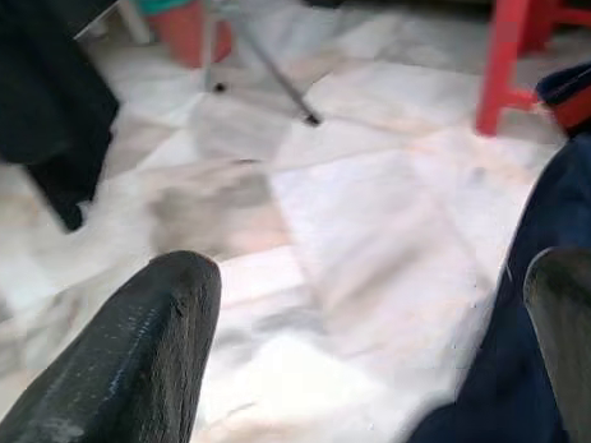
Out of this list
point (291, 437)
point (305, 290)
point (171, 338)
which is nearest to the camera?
point (171, 338)

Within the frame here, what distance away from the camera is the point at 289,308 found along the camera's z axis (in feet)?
3.40

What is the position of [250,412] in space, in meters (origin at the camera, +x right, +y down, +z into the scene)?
(-0.080, 0.346, 0.928)

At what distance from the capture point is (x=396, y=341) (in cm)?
93.6

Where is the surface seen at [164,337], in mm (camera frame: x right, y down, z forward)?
(-17, 16, 70)

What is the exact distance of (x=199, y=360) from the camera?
9.1 cm

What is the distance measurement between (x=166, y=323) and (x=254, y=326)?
98.3cm

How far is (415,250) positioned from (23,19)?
83.0 centimetres

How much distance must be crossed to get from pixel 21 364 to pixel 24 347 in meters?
0.04

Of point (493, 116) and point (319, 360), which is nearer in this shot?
point (319, 360)

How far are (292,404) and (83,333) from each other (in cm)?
90.3

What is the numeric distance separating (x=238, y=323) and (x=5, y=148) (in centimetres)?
50.9

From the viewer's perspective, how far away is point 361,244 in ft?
3.56

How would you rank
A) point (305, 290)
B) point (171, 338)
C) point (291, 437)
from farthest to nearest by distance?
point (305, 290) → point (291, 437) → point (171, 338)

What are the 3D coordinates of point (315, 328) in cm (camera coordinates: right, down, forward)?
(4.1, 20.8, 99.4)

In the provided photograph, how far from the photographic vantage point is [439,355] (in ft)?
2.96

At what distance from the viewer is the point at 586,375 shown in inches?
2.95

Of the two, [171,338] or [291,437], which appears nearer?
[171,338]

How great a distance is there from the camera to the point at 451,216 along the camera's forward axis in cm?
106.9

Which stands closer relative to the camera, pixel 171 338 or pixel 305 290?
pixel 171 338

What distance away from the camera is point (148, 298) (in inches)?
2.97

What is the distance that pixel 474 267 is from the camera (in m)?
0.99
